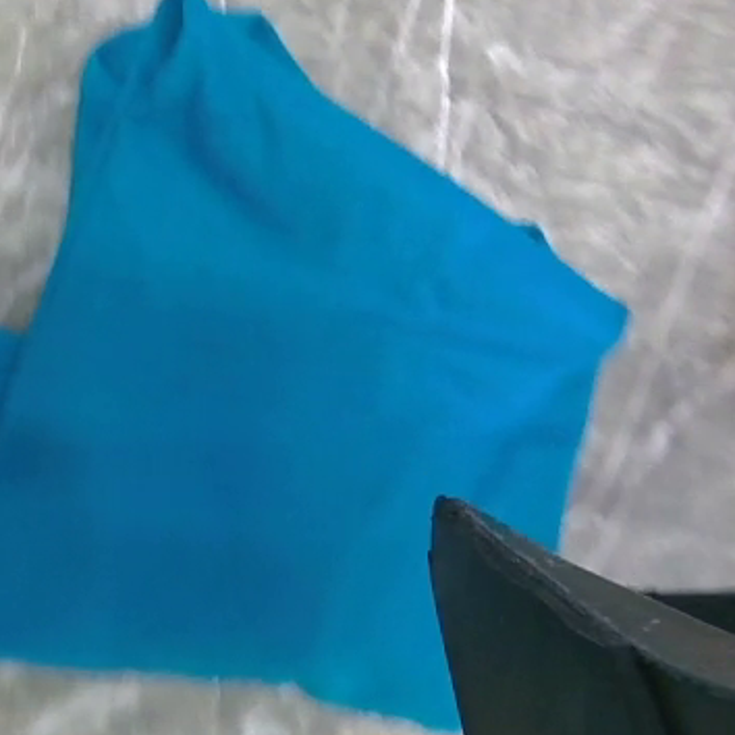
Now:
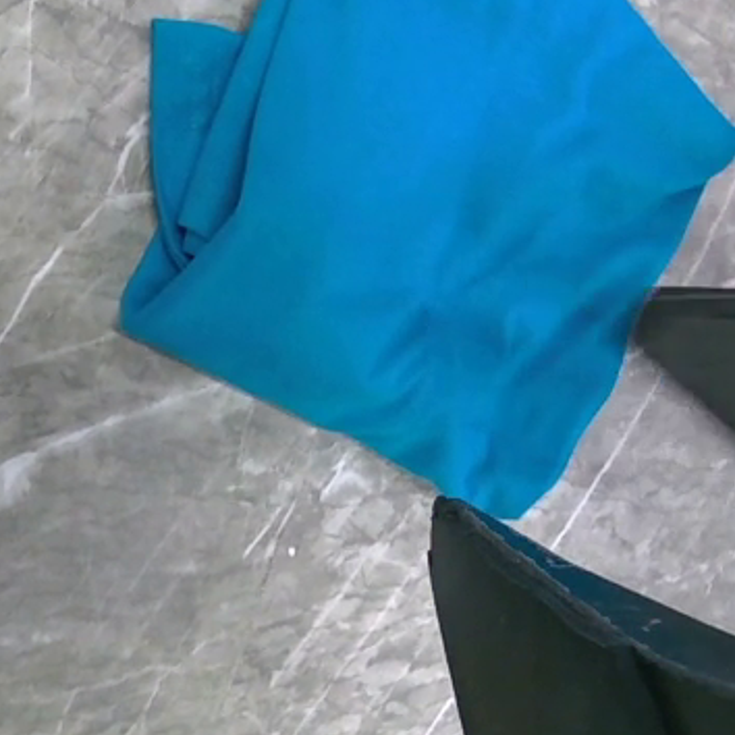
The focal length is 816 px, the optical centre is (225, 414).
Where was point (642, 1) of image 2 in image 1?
[514, 174]
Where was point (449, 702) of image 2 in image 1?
out of view
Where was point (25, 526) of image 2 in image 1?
out of view
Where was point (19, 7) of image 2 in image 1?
out of view
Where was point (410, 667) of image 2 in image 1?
out of view
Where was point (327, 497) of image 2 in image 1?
out of view
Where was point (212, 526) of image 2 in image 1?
out of view
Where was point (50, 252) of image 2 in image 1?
out of view
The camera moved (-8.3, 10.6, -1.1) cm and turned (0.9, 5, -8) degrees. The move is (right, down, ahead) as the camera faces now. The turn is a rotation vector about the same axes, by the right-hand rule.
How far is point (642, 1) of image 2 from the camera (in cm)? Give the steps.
In image 1: (514, 174)
Lens distortion: small
Corrected for the turn = (514, 174) rotated by (-0.9, -5, 8) degrees = (464, 231)
Shift in y = 231 - 1 = 230 px
Pixels from centre = 231 - 414 = -183 px
Depth = (focal length * move down - pixels from centre * move ahead) / shift = (816 * 10.6 - (-183) * (-1.1)) / 230 = (8649.6 - 201.3) / 230 = 8448.3 / 230 = 36.7 cm
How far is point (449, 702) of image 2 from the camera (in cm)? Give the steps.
In image 1: out of view, so can't triangulate
Depth by eye ≈ 40.2 cm
